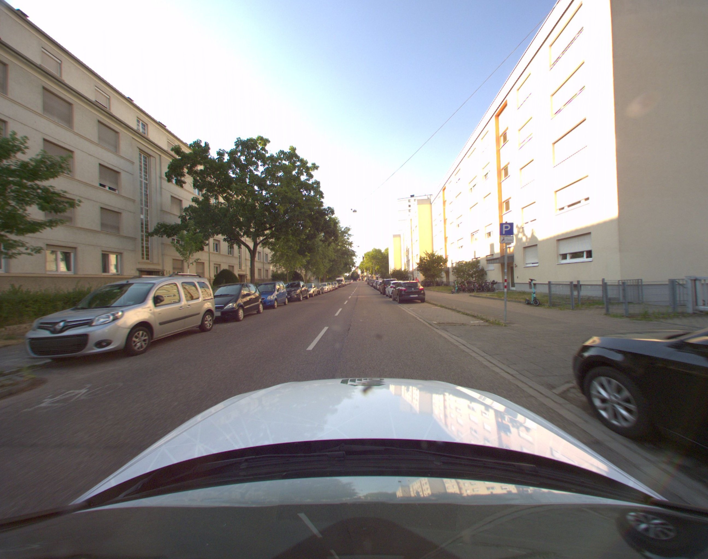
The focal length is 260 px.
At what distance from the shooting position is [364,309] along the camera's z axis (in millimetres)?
14147

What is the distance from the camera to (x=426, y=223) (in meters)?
48.8

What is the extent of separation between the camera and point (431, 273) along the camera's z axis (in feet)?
109

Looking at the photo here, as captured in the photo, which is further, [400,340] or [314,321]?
[314,321]

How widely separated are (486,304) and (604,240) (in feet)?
18.7

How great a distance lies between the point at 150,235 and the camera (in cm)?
1902

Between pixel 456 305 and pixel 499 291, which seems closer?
pixel 456 305

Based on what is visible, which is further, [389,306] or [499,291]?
[499,291]

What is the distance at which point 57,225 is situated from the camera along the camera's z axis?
28.0 ft

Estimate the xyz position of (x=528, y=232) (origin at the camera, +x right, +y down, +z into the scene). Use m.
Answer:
(11.51, -3.06, 18.00)

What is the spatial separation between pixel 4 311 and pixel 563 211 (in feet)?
77.5

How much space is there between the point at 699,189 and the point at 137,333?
20295 mm

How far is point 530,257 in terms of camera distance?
18041 millimetres

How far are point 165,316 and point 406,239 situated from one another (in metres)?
64.4

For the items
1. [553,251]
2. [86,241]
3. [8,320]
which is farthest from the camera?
[86,241]

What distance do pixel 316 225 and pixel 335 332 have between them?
16.3 metres

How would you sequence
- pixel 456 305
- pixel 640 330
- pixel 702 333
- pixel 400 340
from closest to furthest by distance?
pixel 702 333 < pixel 640 330 < pixel 400 340 < pixel 456 305

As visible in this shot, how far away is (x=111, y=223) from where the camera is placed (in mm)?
19280

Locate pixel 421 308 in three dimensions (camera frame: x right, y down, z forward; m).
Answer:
(3.38, 1.60, 14.34)

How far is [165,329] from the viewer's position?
6634 mm

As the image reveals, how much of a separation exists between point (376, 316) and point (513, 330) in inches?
221

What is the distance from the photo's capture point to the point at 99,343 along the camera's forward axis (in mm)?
5142

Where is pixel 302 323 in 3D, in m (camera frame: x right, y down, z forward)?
(-2.07, 1.63, 9.68)
